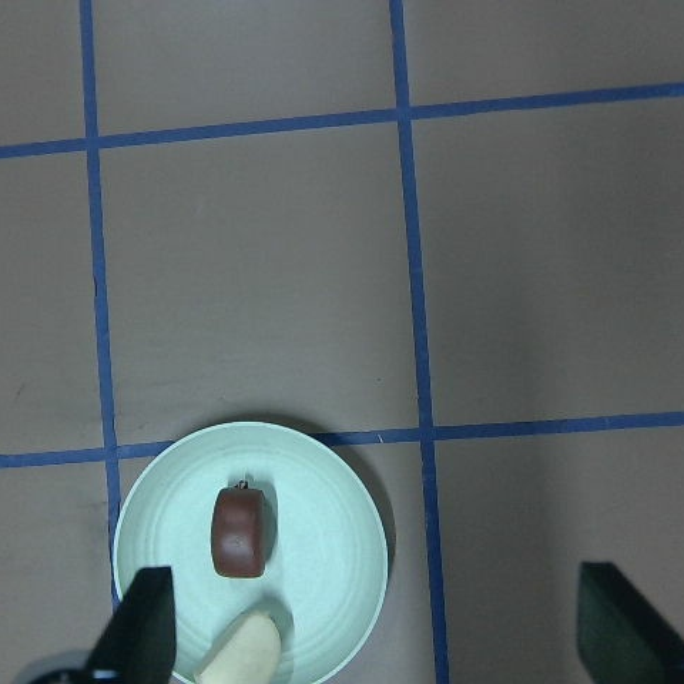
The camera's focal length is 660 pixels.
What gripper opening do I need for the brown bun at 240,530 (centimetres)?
3.6 centimetres or so.
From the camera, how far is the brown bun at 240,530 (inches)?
The brown bun at 240,530 sits about 18.2 inches away.
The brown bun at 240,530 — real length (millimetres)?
63 millimetres.
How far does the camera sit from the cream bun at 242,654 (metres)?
I'd estimate 0.460 metres.
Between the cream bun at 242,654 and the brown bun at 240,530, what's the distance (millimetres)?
86 millimetres or so.
